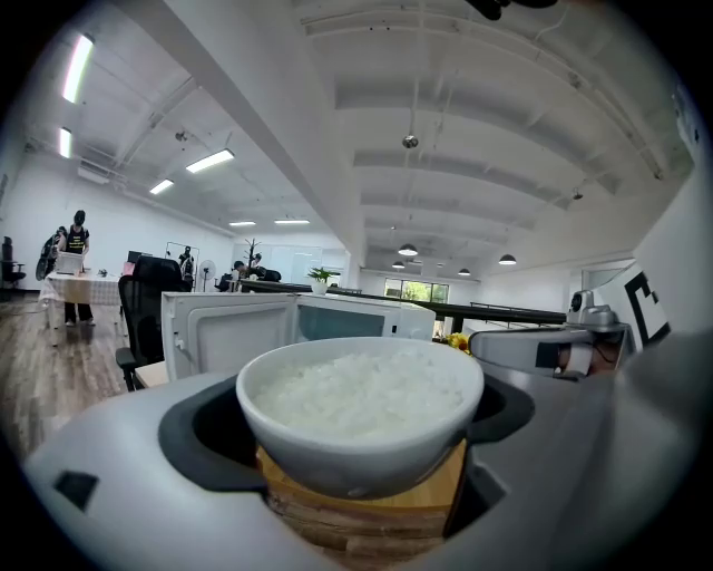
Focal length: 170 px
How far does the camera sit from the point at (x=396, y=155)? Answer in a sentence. Measured from the camera, the point at (x=396, y=155) is 2.78 meters away.
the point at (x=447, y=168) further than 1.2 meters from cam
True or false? True.
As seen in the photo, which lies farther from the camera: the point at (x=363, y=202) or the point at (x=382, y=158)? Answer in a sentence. Depth comparison of the point at (x=363, y=202) and the point at (x=382, y=158): the farther is the point at (x=363, y=202).
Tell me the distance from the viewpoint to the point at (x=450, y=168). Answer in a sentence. Along the camera's viewing axis, the point at (x=450, y=168) is 2.68 meters out.
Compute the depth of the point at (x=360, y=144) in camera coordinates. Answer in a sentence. The point at (x=360, y=144) has a depth from the camera of 2.59 meters.
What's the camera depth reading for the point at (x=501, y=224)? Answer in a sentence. Seen from the camera, the point at (x=501, y=224) lies at a depth of 3.93 meters.
